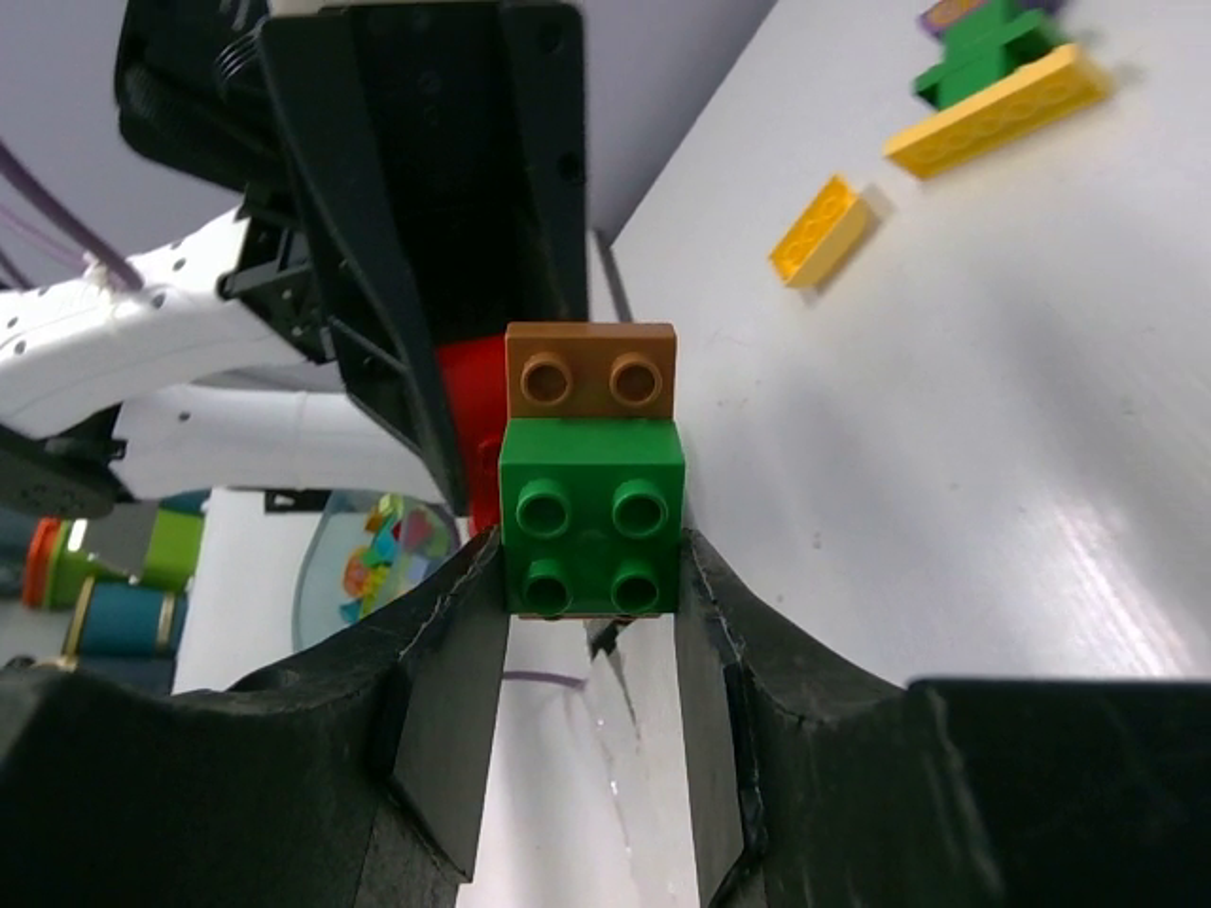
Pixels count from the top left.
The estimated width of the orange-brown plate @ (591, 369) is 1.8 cm.
The red brick @ (468, 428) and the green brick @ (591, 511) differ in depth, and the closer of them is the green brick.
Taking its longest dimension, the orange-brown plate @ (591, 369) measures about 3.2 cm.
The red brick @ (468, 428) lies at a distance from the green brick @ (591, 511) of about 5.9 cm.
